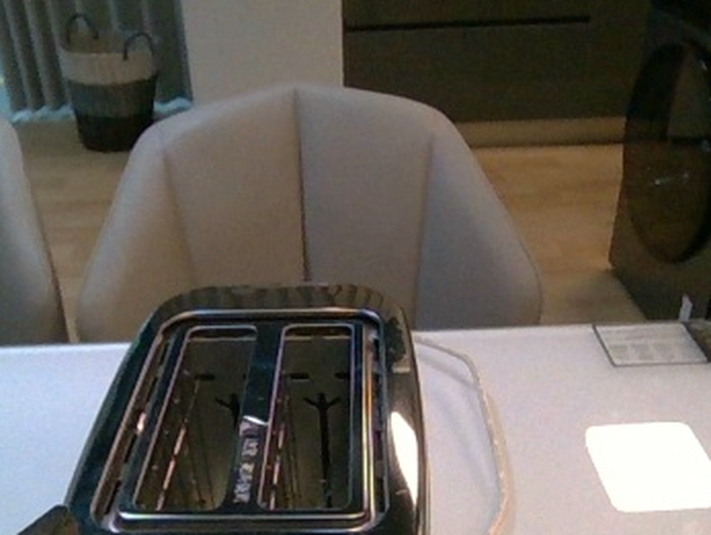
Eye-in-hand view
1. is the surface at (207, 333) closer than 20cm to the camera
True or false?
false
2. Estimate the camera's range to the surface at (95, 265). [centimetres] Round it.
84cm.
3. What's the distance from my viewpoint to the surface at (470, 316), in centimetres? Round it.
Somewhere near 89cm.
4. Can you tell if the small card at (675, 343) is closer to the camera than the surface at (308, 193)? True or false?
true
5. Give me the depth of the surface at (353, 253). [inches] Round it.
The surface at (353, 253) sits about 37in away.
